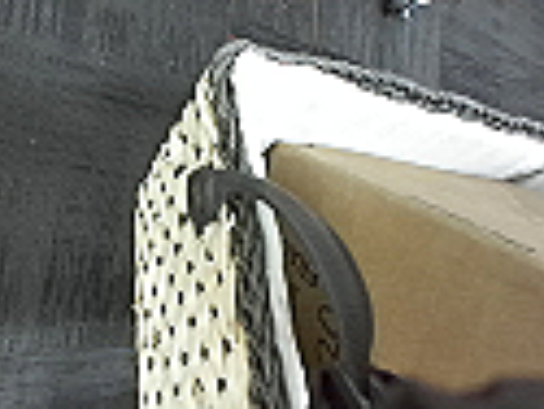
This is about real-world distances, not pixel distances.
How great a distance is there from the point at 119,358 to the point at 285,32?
0.701 meters

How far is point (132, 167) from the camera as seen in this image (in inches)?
25.74

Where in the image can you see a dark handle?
[328, 241]

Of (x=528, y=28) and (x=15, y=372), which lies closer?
(x=15, y=372)

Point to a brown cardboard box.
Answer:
(480, 284)

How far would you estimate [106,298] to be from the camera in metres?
0.621

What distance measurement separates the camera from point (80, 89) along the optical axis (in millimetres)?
620

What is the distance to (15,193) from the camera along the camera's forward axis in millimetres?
568

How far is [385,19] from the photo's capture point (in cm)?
98.5

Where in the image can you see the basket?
(180, 293)

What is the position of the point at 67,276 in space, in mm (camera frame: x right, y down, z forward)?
(-314, 110, 595)

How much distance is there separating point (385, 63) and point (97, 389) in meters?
0.927

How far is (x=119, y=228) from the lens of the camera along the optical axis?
0.637 meters

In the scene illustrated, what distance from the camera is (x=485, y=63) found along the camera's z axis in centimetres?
120.1

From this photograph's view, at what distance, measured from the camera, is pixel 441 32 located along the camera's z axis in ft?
3.606

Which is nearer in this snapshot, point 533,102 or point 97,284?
point 97,284

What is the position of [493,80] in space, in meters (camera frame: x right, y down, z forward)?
(0.692, -0.387, 1.219)

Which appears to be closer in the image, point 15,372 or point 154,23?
point 15,372

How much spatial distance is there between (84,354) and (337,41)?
0.810 metres

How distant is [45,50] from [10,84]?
0.076 meters
